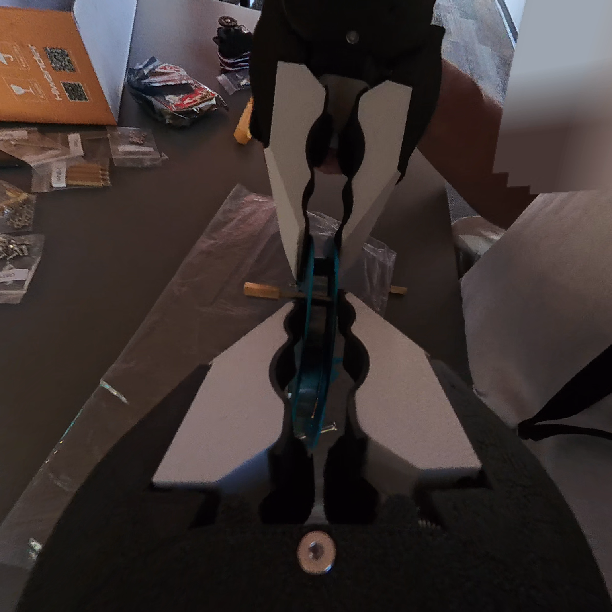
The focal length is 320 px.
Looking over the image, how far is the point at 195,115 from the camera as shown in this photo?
0.361m

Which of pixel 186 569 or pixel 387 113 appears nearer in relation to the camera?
pixel 186 569

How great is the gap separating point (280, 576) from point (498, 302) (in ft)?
0.814

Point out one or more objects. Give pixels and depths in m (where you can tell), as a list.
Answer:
- black servo motor [233, 46]: 0.414 m
- grey table [78, 319]: 0.243 m
- black strap [611, 364]: 0.142 m
- orange-and-white cardboard box [36, 59]: 0.299 m
- flat clear plastic bag [189, 319]
- dark crumpled packet [175, 98]: 0.363 m

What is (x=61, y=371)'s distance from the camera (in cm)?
22.3

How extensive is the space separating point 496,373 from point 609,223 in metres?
0.114

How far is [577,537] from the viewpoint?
0.050m

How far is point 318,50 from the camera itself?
163mm

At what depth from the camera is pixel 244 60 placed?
16.84 inches

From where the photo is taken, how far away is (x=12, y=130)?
32.9 cm

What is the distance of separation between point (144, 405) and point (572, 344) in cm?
26.4

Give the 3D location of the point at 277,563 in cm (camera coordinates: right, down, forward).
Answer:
(-0.4, 3.9, 4.6)

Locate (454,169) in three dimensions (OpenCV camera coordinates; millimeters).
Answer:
(138, -123, 297)

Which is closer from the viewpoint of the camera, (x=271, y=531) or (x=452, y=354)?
(x=271, y=531)

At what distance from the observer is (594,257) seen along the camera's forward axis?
16.7cm

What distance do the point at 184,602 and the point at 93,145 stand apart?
0.397 m

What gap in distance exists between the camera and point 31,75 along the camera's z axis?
308 millimetres

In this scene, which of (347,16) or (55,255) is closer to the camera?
(347,16)
